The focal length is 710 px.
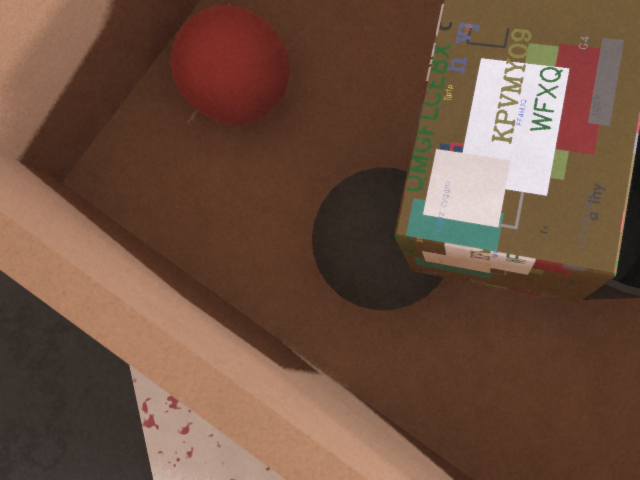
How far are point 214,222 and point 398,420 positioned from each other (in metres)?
0.147

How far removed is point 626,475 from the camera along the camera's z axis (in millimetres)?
379

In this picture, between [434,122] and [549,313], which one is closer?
[434,122]

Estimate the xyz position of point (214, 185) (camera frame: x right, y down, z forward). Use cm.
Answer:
(-5.9, -3.0, 39.3)

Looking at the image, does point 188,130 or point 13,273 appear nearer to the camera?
point 13,273

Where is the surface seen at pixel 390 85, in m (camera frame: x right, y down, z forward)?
(0.040, -0.087, 0.399)

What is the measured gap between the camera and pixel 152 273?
0.270 metres

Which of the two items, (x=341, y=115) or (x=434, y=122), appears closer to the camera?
(x=434, y=122)

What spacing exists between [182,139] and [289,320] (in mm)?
117

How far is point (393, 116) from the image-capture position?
39.7 centimetres

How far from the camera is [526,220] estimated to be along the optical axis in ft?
0.720

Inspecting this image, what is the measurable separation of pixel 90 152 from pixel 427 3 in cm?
20.8

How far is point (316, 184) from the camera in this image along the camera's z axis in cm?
39.3

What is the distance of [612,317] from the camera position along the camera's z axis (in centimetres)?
38.7

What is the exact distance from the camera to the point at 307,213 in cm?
39.2

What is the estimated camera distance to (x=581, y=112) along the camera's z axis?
22.2cm

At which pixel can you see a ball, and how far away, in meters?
(367, 243), 0.321 meters

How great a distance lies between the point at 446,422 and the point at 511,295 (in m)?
0.078
